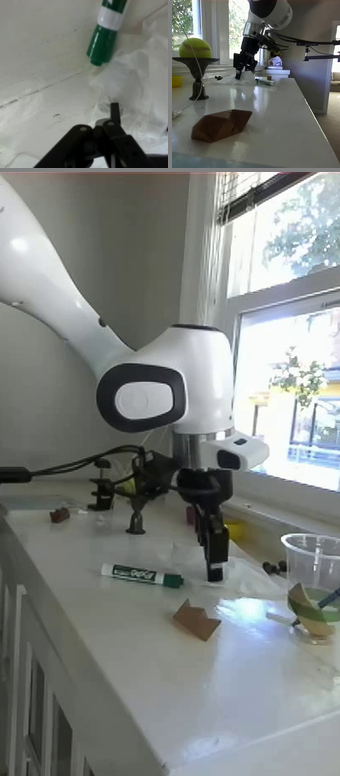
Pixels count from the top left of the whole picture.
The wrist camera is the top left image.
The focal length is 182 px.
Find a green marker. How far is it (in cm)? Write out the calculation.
Position in the image: (103, 42)
Endpoints: (95, 27), (117, 34)
Size in pixels = sqrt((117 - 95)**2 + (34 - 27)**2) = 23 px
Physical size ~ 1.6 cm
Depth = focal length * physical size / size in pixels = 182 * 1.6 / 23 = 12.7 cm
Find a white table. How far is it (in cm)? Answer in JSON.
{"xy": [12, 62], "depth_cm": 13.6}
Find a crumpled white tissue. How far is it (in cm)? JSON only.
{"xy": [148, 81], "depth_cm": 15.7}
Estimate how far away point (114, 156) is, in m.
0.098
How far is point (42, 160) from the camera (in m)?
0.090
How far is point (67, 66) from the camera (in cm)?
14.5
